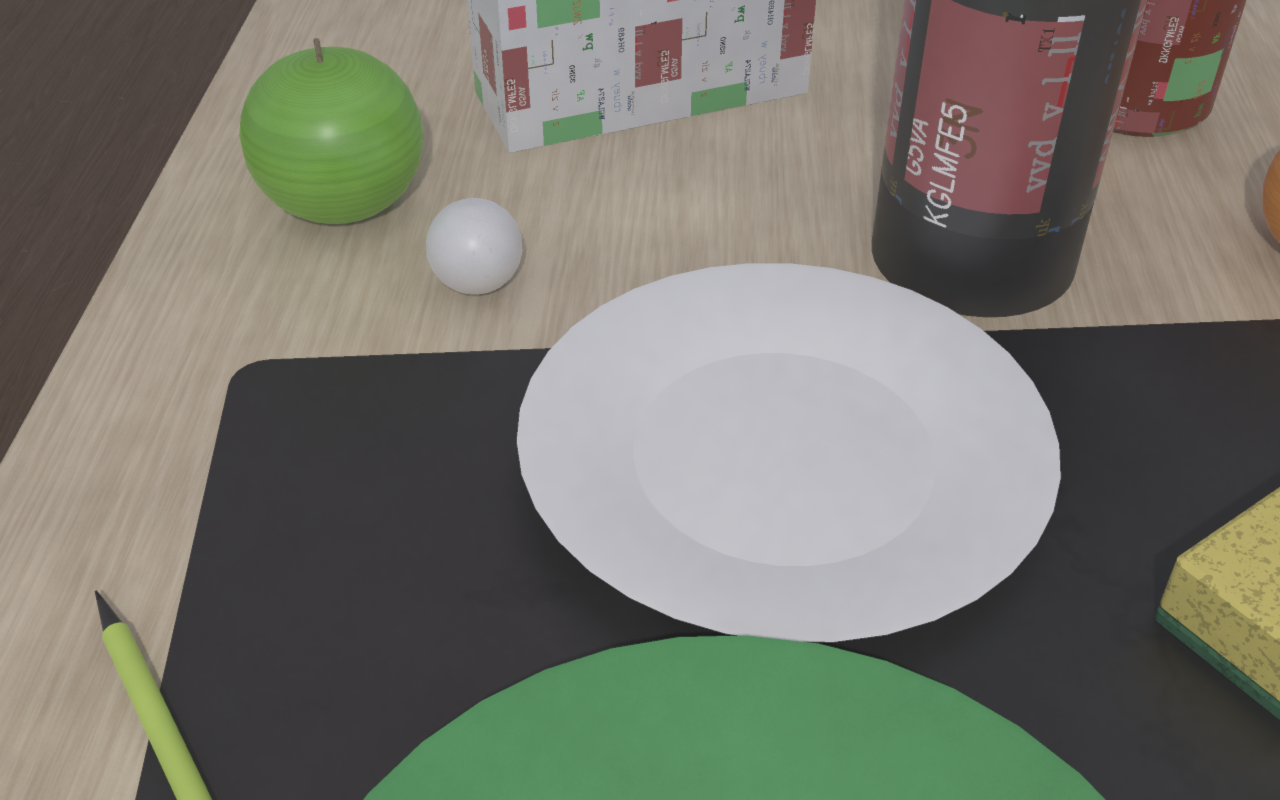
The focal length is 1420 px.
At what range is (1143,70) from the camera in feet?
2.164

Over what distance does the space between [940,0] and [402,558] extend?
0.906ft

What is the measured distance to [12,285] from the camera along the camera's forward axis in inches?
65.25

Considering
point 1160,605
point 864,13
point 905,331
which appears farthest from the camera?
point 864,13

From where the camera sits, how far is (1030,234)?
560 millimetres

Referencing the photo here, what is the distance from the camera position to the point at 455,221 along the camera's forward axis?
1.879 ft

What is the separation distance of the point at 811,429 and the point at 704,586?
0.306 ft

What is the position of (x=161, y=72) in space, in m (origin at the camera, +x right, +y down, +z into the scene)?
(-0.678, -0.464, 2.015)

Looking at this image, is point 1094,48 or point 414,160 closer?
point 1094,48

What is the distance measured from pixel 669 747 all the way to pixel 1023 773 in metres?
0.101

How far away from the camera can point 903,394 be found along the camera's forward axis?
0.544 m

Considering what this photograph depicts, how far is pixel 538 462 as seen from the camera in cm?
50.1

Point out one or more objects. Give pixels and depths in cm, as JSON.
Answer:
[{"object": "plate", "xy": [788, 452], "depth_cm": 52.1}]

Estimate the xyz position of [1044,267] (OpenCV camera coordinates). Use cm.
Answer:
(16.4, -5.4, 57.5)

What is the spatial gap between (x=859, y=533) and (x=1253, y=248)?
10.17 inches

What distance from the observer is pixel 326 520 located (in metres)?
0.502

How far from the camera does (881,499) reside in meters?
0.504
